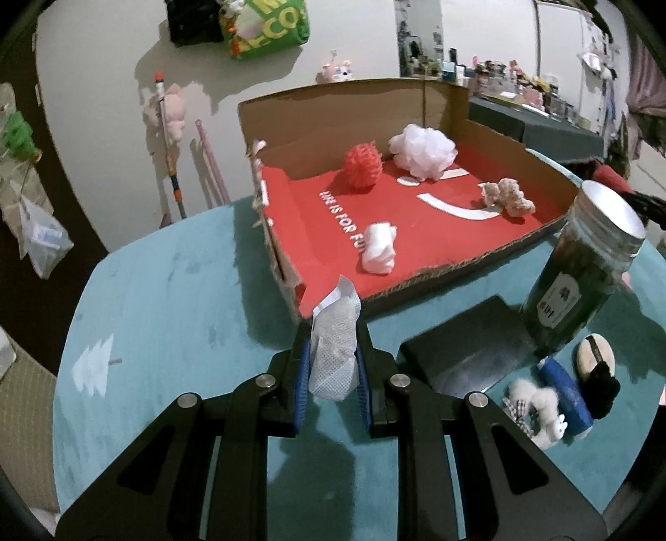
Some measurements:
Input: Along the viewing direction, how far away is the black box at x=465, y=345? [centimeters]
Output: Looks like 10.2 cm.
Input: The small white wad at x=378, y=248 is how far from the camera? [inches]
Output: Roughly 8.4 in.
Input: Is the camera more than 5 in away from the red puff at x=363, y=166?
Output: Yes.
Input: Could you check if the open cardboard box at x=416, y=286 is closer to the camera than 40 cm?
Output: Yes.
